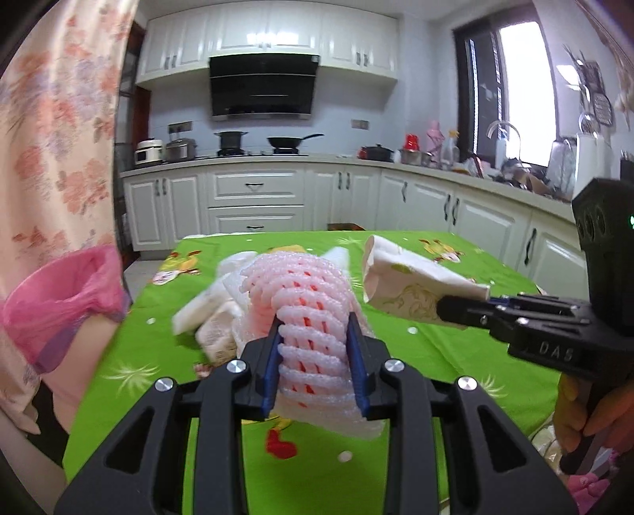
How far is point (194, 90) from where the picture was taken?
1. 88 cm
2. 632 cm
3. 169 cm
4. 327 cm
3
Need the closer of point (471, 201) and point (328, 111) to the camera.
1. point (328, 111)
2. point (471, 201)
2
Estimate depth: point (496, 197).
1. 36 cm
2. 74 cm
2
